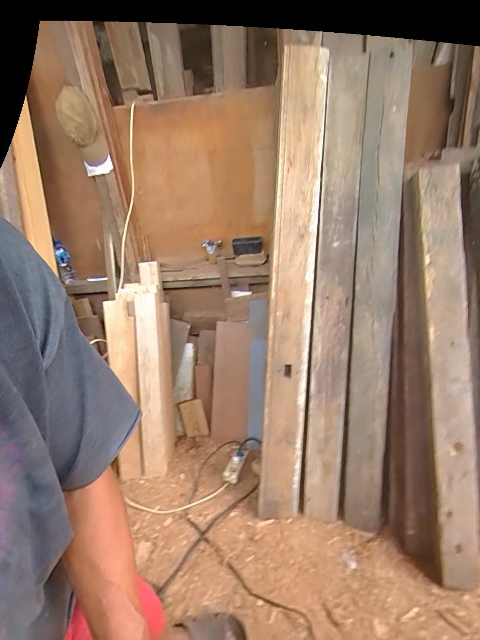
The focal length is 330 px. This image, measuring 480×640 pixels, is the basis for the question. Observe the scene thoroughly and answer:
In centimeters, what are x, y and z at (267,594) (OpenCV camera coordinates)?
(8.5, 85.1, 104.9)

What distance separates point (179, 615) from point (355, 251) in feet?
4.096

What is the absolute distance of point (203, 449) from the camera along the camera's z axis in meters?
1.536

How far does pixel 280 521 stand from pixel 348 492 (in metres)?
0.268

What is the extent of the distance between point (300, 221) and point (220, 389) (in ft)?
2.989

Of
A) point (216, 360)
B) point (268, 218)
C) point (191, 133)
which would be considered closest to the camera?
point (191, 133)

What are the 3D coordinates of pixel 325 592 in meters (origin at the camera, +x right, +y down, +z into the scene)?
(0.264, 0.842, 1.045)

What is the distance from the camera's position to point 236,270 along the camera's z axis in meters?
1.527

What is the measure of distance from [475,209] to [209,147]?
0.935m

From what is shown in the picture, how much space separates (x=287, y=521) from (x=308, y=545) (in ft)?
0.311

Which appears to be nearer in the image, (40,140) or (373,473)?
(373,473)

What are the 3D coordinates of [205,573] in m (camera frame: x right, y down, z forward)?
(-0.114, 0.841, 1.117)

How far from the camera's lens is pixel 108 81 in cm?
124.3

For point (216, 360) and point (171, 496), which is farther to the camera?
point (216, 360)

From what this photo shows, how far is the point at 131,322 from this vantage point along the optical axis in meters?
1.418

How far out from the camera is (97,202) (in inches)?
55.15

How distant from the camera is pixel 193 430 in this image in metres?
1.618

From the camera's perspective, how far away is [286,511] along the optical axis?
3.935ft

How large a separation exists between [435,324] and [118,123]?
1317mm

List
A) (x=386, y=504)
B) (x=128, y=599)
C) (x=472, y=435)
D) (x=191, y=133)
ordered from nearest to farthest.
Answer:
1. (x=128, y=599)
2. (x=472, y=435)
3. (x=386, y=504)
4. (x=191, y=133)

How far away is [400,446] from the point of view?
1.078 m

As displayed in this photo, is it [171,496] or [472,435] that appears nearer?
[472,435]

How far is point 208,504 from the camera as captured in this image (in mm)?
1308
